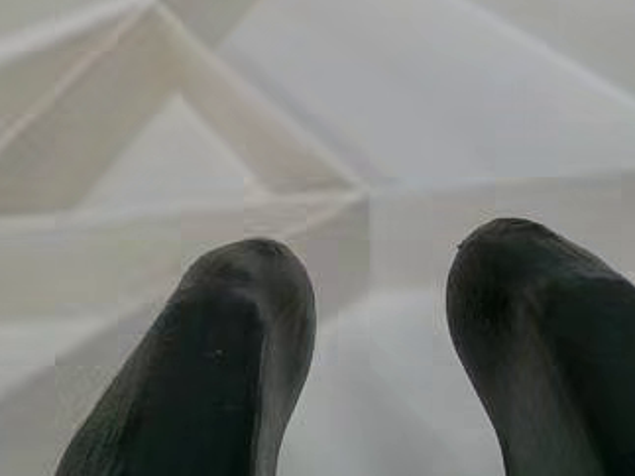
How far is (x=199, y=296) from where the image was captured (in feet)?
0.25

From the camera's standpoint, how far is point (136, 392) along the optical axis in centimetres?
6.7

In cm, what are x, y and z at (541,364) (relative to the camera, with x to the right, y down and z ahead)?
(2.0, 1.1, 7.3)

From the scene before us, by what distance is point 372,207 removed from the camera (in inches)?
6.39

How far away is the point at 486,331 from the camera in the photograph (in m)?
0.09

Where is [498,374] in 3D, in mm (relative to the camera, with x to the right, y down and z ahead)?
(19, 15, 86)

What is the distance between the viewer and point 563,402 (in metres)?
0.07

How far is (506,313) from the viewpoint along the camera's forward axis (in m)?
0.08

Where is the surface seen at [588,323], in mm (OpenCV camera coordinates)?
(24, 7, 71)

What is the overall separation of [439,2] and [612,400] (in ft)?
0.71

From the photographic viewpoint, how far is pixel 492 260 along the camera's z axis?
0.294 ft

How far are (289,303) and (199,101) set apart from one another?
0.460 ft

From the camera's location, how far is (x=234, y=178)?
19.8cm

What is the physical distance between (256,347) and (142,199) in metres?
0.13

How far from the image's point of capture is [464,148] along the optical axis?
208 millimetres
